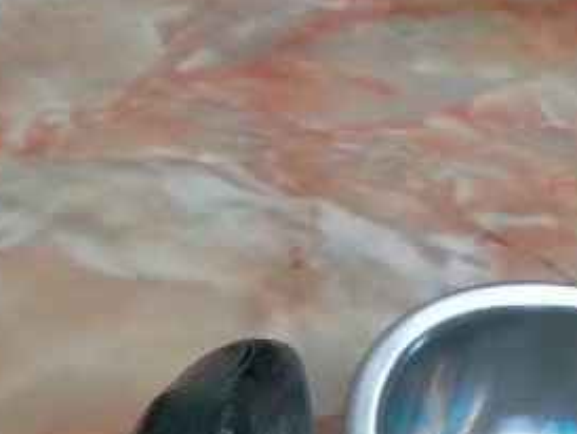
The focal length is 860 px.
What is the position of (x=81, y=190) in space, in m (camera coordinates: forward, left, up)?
(0.318, 0.072, 0.008)

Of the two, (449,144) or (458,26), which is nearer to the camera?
(449,144)

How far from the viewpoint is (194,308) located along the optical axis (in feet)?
0.886

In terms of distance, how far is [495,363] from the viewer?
209mm

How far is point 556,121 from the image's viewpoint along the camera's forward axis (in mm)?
424

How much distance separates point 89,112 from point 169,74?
52 mm

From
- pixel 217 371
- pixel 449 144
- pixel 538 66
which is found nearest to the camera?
pixel 217 371

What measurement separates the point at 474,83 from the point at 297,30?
98mm

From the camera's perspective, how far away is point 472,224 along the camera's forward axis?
33.1 cm

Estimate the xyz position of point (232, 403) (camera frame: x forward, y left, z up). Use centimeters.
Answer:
(7.8, 0.5, -1.7)

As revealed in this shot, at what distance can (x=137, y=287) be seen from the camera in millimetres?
275

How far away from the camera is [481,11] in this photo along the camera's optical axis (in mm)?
545

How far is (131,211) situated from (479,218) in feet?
0.436

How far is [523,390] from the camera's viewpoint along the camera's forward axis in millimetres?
212

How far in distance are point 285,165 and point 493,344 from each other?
0.161m

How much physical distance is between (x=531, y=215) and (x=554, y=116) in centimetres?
10.6

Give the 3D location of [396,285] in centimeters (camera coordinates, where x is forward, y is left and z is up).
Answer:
(29.1, -3.8, -2.4)

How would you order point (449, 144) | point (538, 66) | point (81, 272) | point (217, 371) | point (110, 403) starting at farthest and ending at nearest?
point (538, 66) → point (449, 144) → point (81, 272) → point (110, 403) → point (217, 371)

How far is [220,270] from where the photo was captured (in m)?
0.287

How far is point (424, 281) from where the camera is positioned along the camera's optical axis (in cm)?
29.6

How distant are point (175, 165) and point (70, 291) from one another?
84 millimetres

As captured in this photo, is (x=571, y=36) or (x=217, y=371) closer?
(x=217, y=371)
